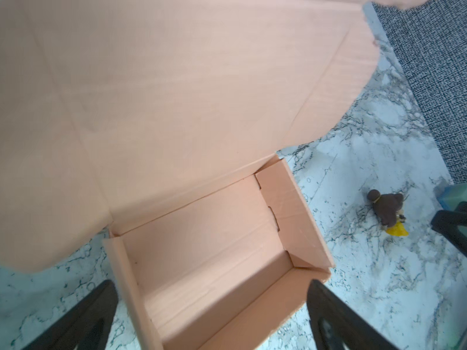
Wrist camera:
Verify: TCP axis passes within 3 cm of the tray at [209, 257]. Return a boolean.
false

